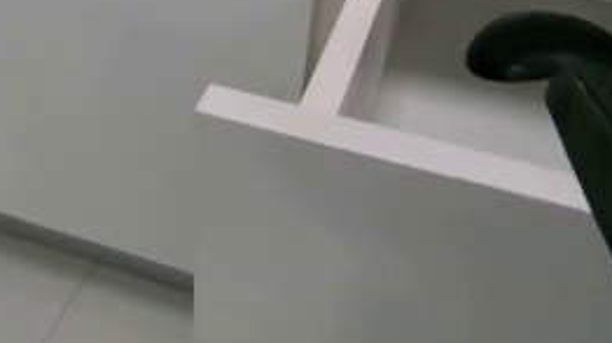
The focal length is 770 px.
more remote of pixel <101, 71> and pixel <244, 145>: pixel <101, 71>
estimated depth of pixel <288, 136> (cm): 27.0
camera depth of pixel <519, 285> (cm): 29.8
